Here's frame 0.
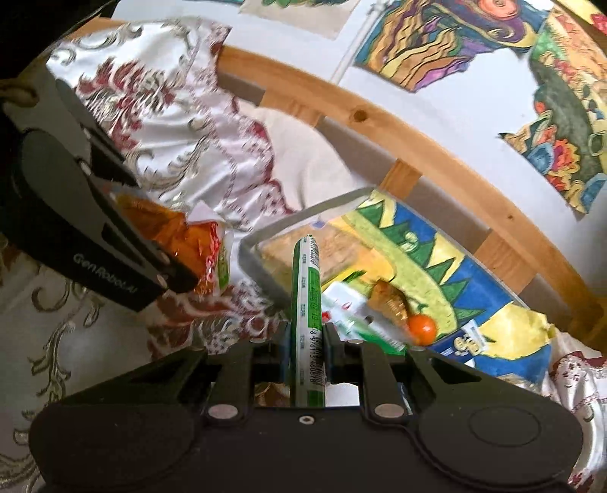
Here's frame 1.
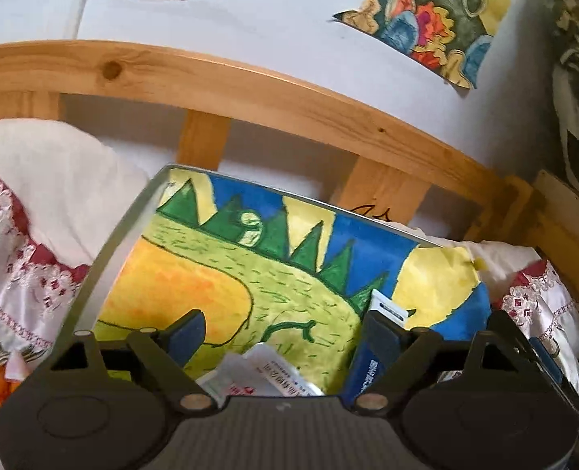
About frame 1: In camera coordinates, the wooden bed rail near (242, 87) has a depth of 10.0 inches.
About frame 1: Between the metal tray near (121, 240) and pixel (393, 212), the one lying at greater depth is pixel (393, 212).
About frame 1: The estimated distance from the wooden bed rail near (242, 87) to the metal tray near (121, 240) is 6.9 inches.
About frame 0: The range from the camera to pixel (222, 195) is 13.4 inches.
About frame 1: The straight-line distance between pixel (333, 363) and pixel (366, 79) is 12.7 inches.
